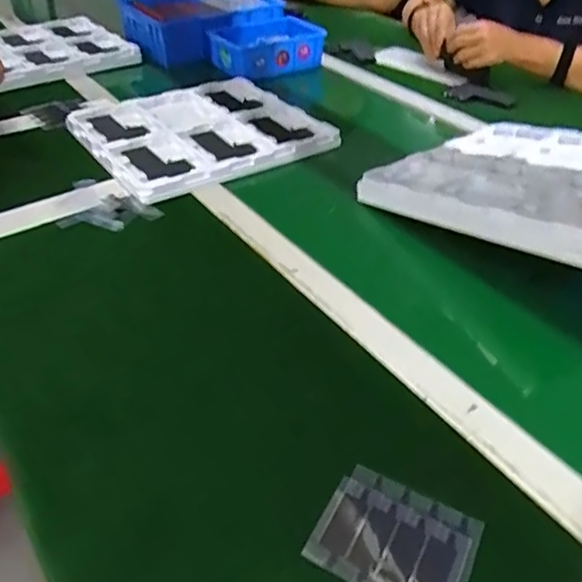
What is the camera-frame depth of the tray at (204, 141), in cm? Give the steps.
Edge pixels: (100, 164), (331, 124)
True size across the view ≈ 35.7 cm
Apparent size = sqrt((331 - 100)^2 + (164 - 124)^2) = 234 px
Focal length ≈ 560 px
Distance = focal length * true size / apparent size = 560 * 35.7 / 234 = 85.4 cm
